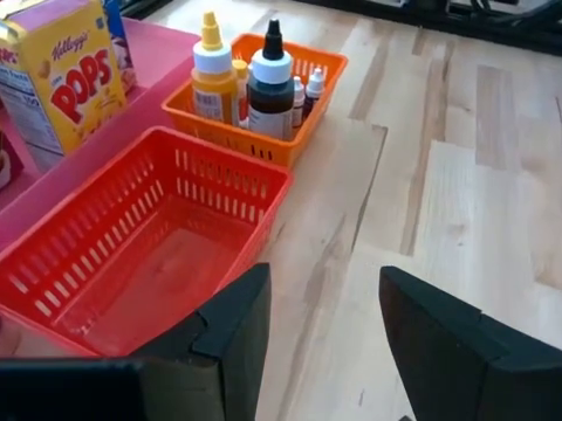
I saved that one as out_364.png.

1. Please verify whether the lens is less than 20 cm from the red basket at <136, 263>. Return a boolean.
false
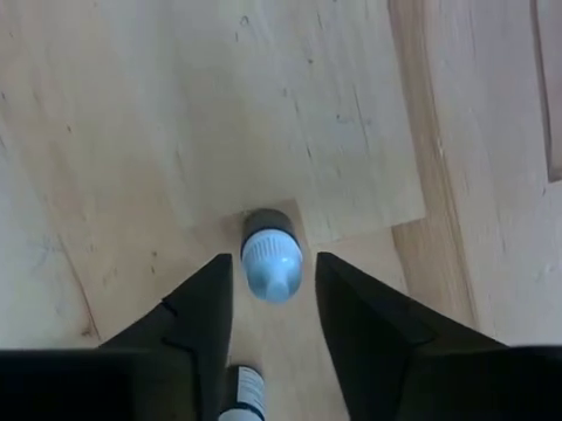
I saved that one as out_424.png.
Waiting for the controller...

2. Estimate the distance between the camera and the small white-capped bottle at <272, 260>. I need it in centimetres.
10
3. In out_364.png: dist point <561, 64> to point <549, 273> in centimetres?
39
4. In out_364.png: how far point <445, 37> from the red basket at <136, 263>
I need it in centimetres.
52
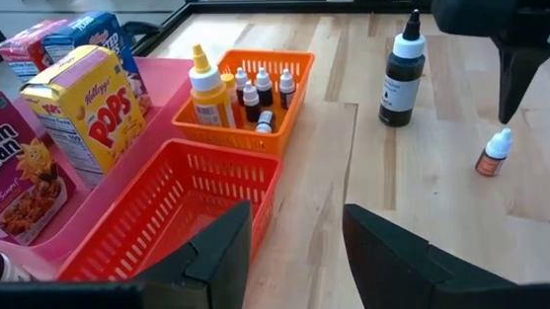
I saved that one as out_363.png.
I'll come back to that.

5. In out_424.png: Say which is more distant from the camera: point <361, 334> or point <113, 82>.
point <113, 82>
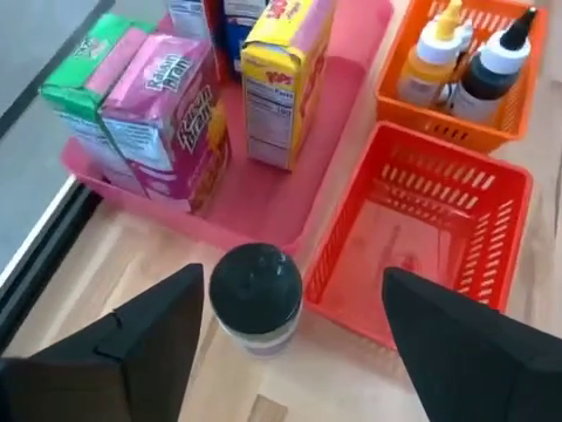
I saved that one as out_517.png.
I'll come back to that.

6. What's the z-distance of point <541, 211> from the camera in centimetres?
32
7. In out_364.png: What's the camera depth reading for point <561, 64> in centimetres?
51
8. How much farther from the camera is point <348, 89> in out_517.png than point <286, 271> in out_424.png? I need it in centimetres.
28
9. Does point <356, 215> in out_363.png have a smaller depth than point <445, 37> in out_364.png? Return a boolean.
true
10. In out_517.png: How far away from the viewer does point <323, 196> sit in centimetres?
32
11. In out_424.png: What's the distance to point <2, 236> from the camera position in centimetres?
13
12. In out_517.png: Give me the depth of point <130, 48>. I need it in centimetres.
23
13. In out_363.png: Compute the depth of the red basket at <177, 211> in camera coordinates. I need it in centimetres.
30
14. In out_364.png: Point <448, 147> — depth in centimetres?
37
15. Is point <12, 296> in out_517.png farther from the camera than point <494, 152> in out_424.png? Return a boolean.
true
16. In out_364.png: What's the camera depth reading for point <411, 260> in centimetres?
28
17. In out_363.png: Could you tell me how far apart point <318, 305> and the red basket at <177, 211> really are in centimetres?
15
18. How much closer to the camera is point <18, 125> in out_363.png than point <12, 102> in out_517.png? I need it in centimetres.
115
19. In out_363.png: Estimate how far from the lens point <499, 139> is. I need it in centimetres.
28
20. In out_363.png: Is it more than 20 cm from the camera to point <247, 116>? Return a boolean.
true
